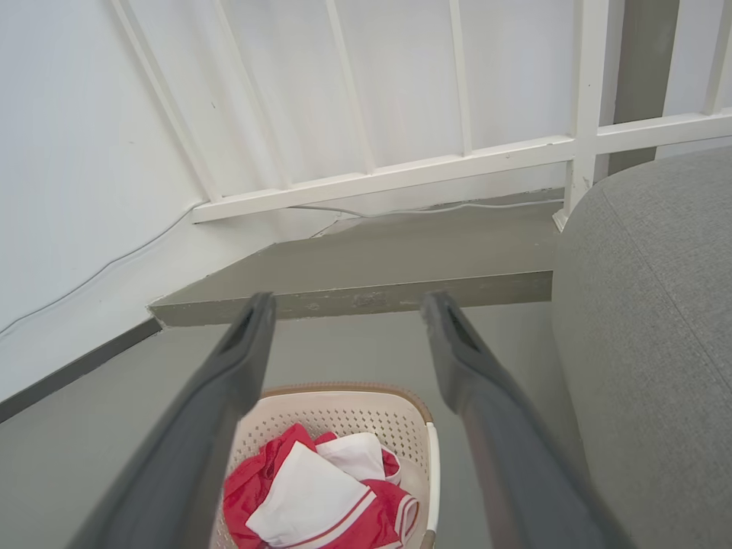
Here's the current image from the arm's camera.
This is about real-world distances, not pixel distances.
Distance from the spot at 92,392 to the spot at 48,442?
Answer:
130 mm
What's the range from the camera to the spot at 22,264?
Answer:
723 mm
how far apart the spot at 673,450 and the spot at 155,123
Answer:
946 mm
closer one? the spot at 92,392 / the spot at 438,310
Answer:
the spot at 438,310
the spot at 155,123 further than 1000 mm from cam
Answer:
nope
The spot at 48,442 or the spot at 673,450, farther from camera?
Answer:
the spot at 48,442
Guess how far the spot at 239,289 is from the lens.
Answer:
884 mm
